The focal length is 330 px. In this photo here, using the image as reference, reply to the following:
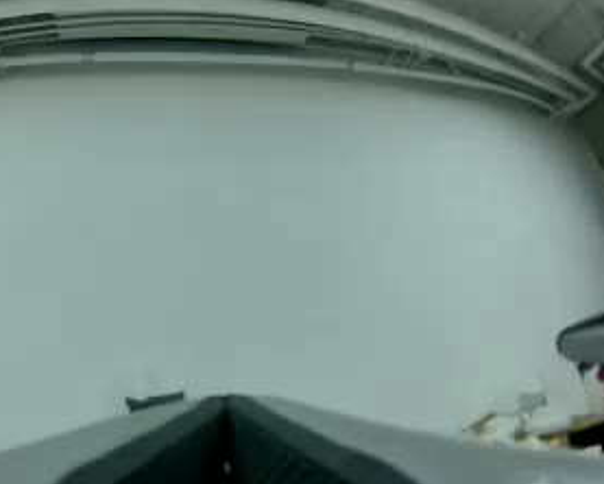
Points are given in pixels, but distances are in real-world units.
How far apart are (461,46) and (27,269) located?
2701 mm

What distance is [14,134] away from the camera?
3.412 feet

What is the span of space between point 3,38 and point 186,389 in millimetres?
1861

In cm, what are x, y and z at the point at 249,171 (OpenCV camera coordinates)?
(-22.6, -31.9, 144.2)

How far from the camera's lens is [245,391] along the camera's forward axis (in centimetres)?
112.0

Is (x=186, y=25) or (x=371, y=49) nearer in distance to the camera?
(x=186, y=25)

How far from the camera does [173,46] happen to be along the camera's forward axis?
58.10 inches

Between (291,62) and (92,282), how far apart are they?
151.9 centimetres

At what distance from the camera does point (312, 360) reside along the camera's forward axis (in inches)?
49.71

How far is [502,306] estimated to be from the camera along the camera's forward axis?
1.84m

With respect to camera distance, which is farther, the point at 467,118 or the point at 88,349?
the point at 467,118

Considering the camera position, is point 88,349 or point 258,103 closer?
point 88,349

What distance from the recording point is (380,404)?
132.7 cm

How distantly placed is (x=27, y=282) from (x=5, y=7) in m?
1.21

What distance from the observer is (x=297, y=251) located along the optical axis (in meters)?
1.40

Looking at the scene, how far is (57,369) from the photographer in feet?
2.81

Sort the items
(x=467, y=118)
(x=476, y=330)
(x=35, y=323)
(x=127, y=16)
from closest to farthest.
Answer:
(x=35, y=323), (x=127, y=16), (x=476, y=330), (x=467, y=118)

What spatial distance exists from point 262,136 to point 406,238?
2.850ft

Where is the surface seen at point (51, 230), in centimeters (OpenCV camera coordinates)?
(-93.2, -4.4, 99.8)

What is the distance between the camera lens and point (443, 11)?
1697mm

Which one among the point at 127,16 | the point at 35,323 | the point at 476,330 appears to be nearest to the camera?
the point at 35,323

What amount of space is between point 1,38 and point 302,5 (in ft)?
5.00

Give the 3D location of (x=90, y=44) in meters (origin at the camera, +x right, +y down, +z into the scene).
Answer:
(-1.016, -1.031, 1.277)
